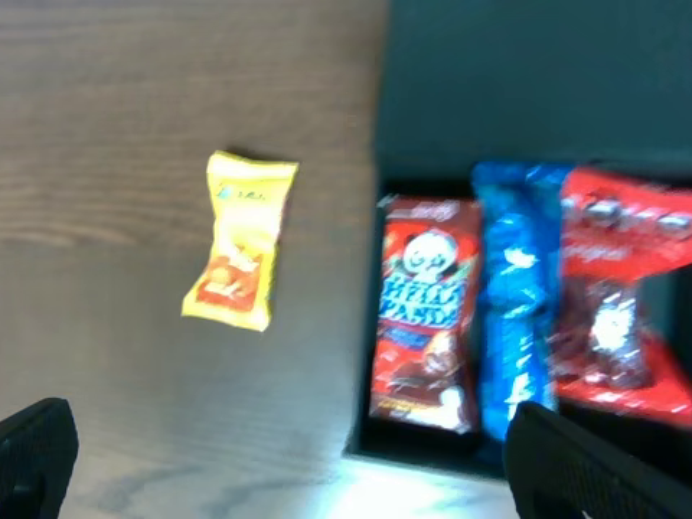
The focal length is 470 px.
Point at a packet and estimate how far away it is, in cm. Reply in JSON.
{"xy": [227, 297], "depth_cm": 35.2}
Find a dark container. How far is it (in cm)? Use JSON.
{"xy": [597, 84], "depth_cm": 25.5}
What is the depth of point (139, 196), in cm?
39.7
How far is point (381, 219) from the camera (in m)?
0.301
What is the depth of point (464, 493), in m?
0.328
